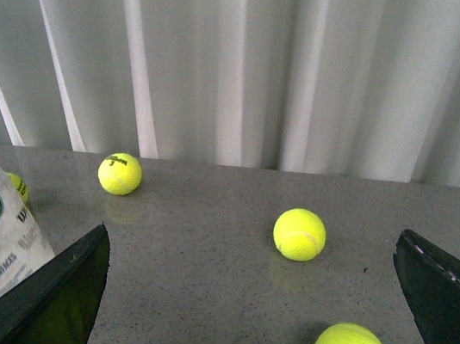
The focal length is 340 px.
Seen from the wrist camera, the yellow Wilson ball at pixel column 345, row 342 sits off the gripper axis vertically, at 21.8cm down.
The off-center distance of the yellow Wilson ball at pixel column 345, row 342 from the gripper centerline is 10.3cm to the right.
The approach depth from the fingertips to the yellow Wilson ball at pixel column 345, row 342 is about 10.2cm.
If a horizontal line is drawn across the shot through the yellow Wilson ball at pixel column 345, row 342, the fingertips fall above it.
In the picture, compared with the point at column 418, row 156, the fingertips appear lower.
